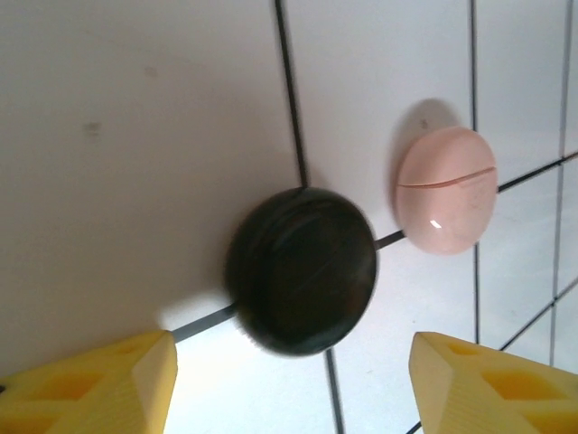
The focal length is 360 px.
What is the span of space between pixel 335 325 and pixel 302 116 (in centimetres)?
6.4

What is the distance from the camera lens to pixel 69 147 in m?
0.08

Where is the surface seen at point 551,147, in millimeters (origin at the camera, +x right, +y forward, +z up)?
(159, 213, 43)

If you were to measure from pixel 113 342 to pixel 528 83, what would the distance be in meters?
0.22

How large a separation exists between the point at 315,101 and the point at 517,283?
18.2cm

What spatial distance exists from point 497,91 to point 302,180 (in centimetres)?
12.2

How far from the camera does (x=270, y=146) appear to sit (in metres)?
0.11

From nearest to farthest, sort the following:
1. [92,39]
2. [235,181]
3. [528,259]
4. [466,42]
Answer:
[92,39] → [235,181] → [466,42] → [528,259]

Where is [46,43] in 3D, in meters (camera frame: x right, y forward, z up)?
(-0.050, 0.073, 0.036)

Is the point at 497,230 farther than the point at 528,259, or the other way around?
the point at 528,259

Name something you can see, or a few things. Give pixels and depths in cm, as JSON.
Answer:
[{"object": "pink rounded charging case", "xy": [447, 189], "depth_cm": 12.5}]

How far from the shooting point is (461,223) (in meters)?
0.13

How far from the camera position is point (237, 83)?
98 millimetres

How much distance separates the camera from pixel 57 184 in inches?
3.07

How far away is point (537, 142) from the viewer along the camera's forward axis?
20.2cm

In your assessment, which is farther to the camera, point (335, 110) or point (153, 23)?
point (335, 110)

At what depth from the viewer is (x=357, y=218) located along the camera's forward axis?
10.3 centimetres

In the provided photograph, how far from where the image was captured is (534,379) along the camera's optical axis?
0.219ft
